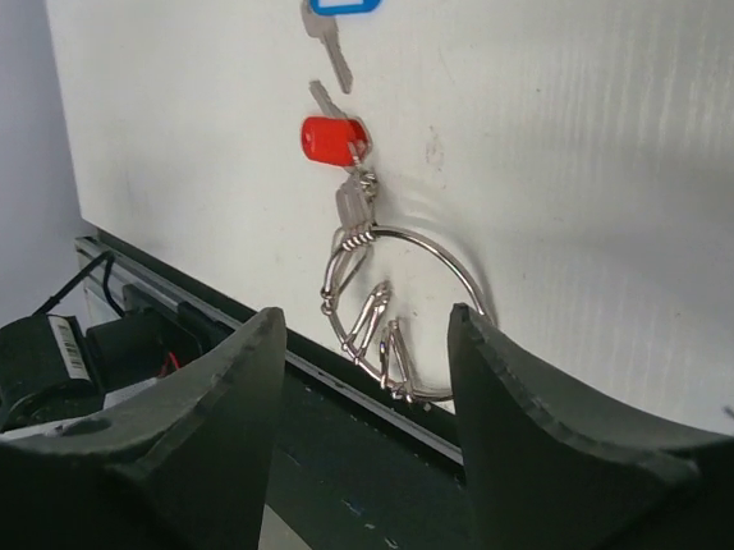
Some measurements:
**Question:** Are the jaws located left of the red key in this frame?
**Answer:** no

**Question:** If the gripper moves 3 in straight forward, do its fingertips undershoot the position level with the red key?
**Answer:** yes

